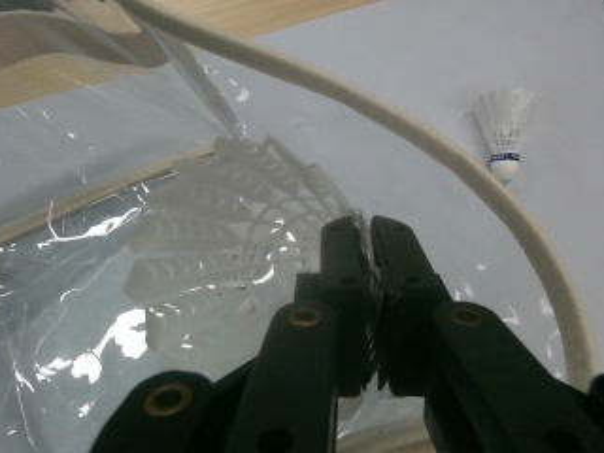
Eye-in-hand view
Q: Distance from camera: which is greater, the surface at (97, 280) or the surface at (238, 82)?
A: I think the surface at (238, 82).
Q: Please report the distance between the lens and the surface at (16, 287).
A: It's roughly 0.27 m from the lens.
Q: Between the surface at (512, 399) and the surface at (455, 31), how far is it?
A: 0.48 m or so.
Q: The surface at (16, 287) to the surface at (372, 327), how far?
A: Straight line: 0.28 m.
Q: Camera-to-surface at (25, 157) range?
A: The camera is 0.30 m from the surface at (25, 157).
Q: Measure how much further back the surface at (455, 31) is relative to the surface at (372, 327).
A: My estimate is 0.36 m.
